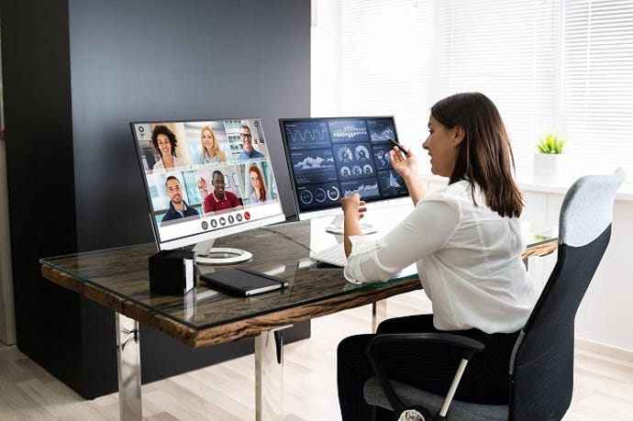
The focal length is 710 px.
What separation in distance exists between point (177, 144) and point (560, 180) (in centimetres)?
227

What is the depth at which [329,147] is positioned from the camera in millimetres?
2686

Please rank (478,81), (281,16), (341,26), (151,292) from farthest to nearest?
1. (341,26)
2. (478,81)
3. (281,16)
4. (151,292)

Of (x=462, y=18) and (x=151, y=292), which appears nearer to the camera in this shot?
(x=151, y=292)

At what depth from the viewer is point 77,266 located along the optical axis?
2.15 m

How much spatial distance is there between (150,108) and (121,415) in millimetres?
1389

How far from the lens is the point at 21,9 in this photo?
10.2 ft

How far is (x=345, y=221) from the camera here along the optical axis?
84.7 inches

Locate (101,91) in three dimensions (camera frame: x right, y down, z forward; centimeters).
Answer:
(-87, -49, 288)

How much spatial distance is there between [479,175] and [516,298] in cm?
34

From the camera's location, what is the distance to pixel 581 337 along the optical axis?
147 inches

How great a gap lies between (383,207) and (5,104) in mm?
1926

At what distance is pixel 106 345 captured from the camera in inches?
120

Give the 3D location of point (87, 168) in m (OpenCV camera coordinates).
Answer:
(-0.93, -0.17, 2.89)

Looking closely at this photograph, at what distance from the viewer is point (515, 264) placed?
6.17 feet

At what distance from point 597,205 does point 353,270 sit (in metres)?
0.65

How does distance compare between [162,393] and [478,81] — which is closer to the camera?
[162,393]

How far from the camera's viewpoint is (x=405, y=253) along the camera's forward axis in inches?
71.4

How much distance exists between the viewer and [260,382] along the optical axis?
2.15 meters

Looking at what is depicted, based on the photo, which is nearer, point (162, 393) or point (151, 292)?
point (151, 292)

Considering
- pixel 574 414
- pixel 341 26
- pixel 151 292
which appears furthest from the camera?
pixel 341 26

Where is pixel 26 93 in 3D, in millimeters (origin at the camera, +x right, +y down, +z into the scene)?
(-1301, -526, 3178)

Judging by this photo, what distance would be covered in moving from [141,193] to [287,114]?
0.89 meters
